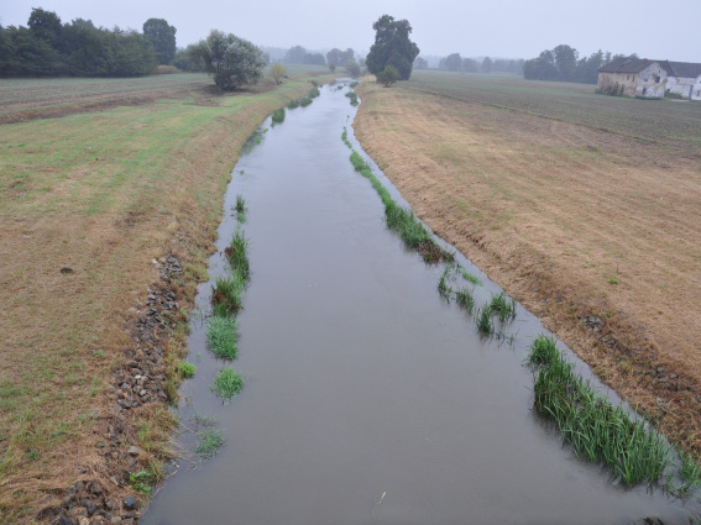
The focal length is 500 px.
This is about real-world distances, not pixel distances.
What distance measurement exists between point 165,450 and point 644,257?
1170cm

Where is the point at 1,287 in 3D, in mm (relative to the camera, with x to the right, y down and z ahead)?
(-6829, 484, 9810)

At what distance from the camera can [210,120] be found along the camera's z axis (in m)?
31.0

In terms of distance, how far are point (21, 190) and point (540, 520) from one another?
16078 mm

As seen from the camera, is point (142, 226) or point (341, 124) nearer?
point (142, 226)

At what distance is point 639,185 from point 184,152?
61.3 ft

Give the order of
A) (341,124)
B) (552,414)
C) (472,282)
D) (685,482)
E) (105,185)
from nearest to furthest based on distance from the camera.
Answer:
(685,482) < (552,414) < (472,282) < (105,185) < (341,124)

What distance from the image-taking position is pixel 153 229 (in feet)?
45.4

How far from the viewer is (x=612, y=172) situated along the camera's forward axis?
2089 centimetres

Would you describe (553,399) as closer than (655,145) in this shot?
Yes

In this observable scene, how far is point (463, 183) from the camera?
19555 millimetres

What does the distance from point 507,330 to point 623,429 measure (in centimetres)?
361

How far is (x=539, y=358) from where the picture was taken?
32.0 ft

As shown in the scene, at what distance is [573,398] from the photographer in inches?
329

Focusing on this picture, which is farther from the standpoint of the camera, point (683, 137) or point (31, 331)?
point (683, 137)

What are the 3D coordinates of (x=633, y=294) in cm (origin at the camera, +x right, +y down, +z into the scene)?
(616, 70, 1077)

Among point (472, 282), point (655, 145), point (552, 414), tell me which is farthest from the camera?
point (655, 145)

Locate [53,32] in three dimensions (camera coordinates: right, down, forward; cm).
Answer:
(-3278, -2541, 5529)

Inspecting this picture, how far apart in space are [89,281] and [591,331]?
10.5m

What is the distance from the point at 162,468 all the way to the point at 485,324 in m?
6.83

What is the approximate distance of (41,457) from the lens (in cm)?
631

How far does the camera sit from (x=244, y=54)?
49907 millimetres

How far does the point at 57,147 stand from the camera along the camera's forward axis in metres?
20.6
